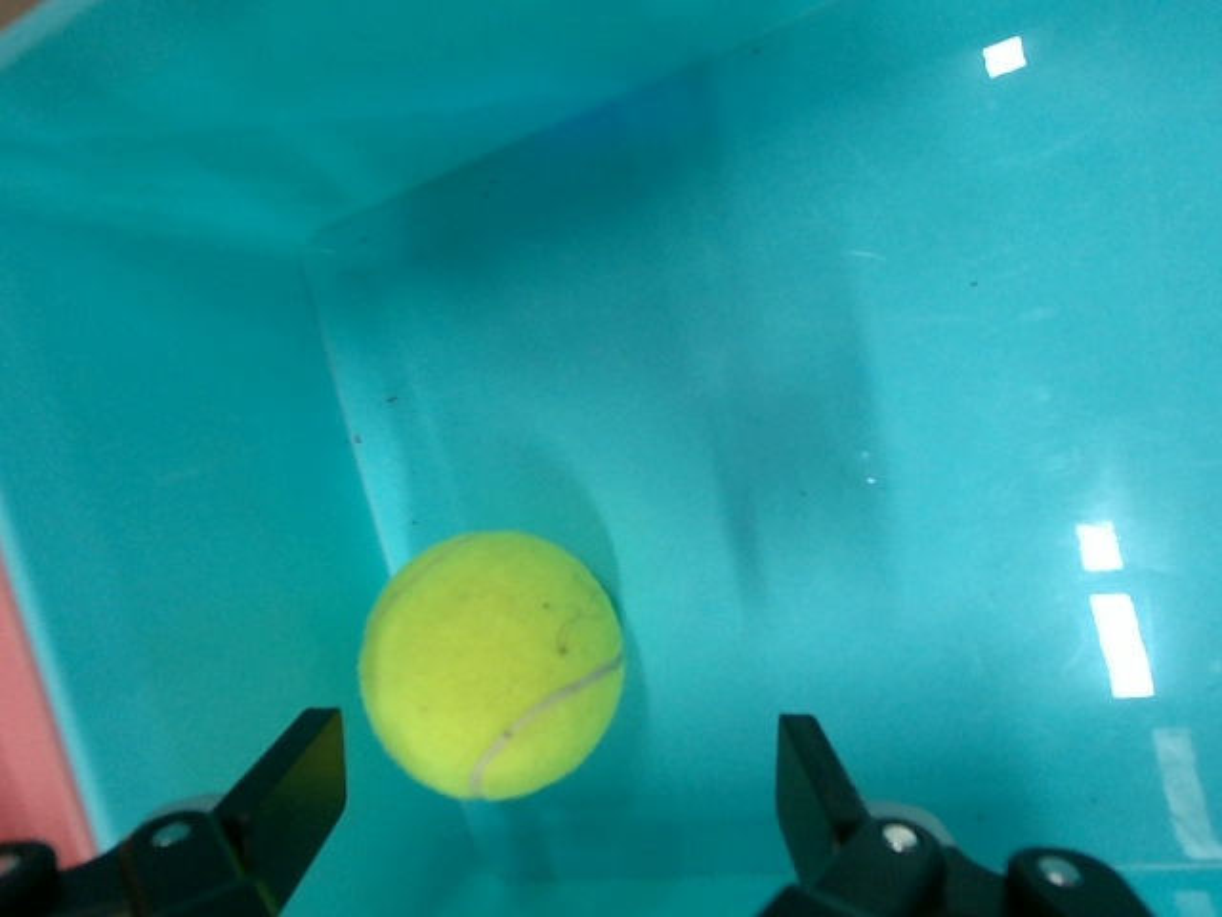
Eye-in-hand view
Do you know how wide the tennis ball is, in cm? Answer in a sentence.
Measured across, the tennis ball comes to 6.3 centimeters.
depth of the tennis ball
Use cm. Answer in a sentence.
The tennis ball is at a depth of 16.6 centimeters.
